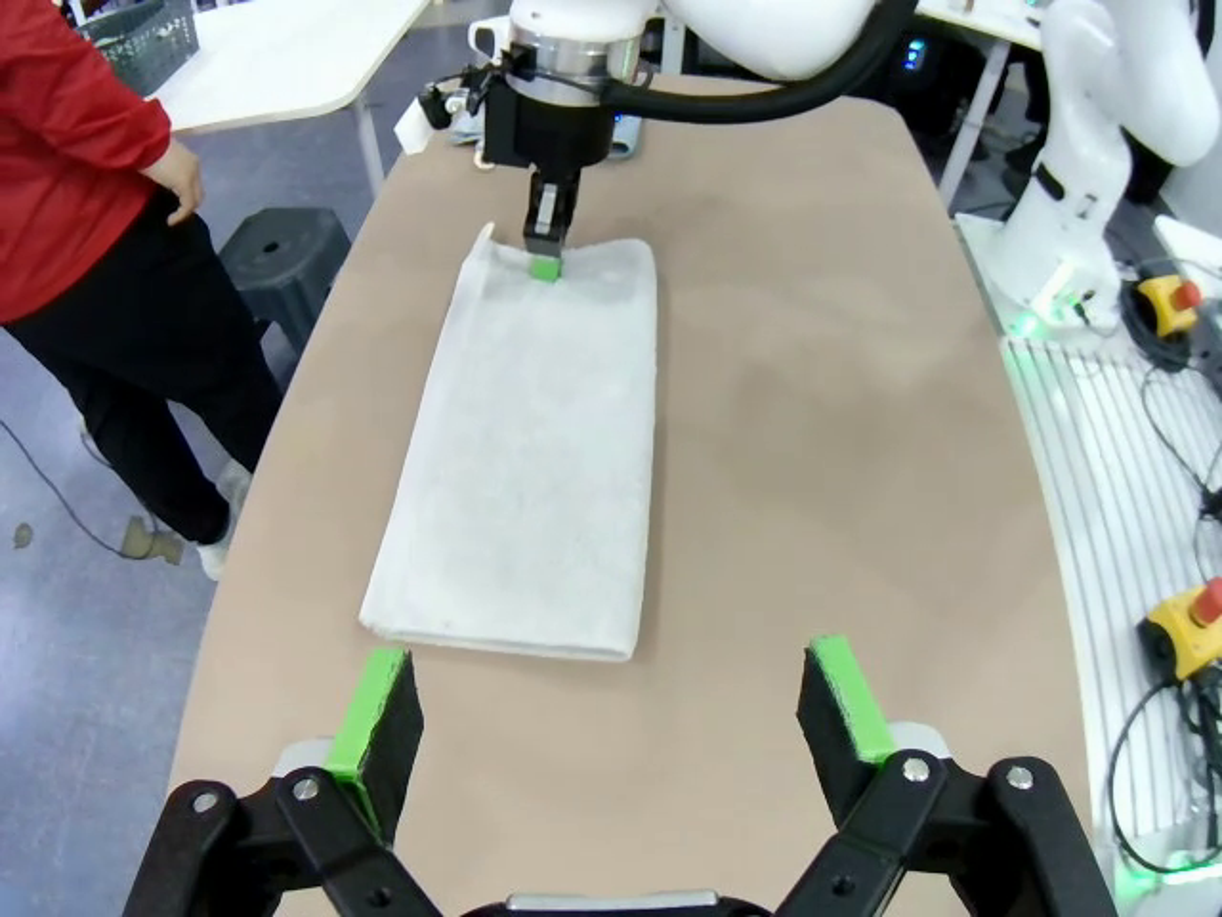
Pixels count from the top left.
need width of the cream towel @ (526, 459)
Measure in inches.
6.7 inches
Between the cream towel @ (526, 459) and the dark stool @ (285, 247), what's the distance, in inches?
44.5 inches
